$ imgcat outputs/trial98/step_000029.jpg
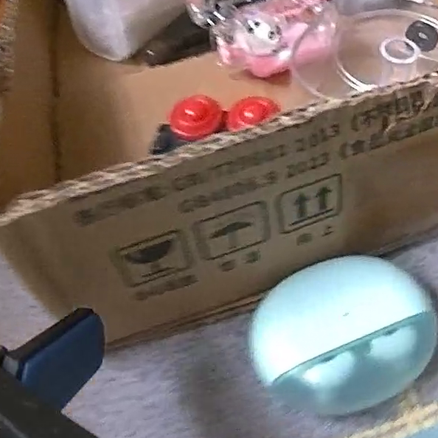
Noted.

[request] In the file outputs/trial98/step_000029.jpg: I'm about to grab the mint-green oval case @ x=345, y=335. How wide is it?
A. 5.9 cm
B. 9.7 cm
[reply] A
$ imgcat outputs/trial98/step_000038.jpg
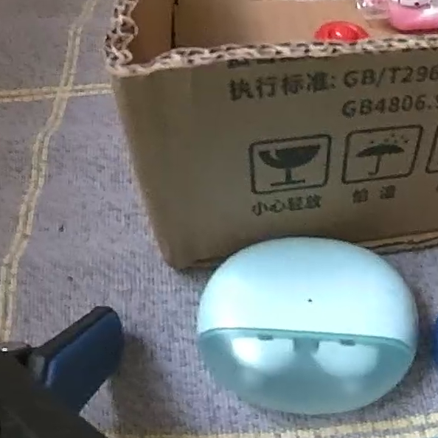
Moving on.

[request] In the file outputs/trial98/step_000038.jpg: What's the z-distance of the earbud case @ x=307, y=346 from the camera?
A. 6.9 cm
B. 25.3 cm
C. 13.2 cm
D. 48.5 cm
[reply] C
